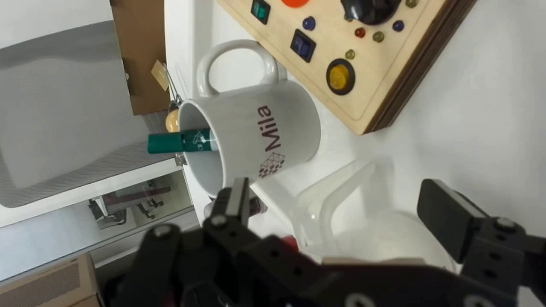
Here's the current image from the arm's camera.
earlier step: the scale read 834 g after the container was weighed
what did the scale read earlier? 834 g
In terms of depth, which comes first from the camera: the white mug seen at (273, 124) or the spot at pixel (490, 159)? The spot at pixel (490, 159).
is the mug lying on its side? yes, it's tipped over
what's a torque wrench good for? it tightens bolts to a set amount of torque so they're not too loose or too tight.
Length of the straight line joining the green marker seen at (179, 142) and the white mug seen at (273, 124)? 3.4 inches.
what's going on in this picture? a gripper is over a white surface with a tipped white mug holding a green marker, a clear-ish white plastic thing with a handle, and a wooden box with colorful buttons.
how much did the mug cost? can't tell from the photo
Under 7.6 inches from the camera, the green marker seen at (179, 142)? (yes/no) No.
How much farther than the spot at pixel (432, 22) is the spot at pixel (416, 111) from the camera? 1.7 inches.
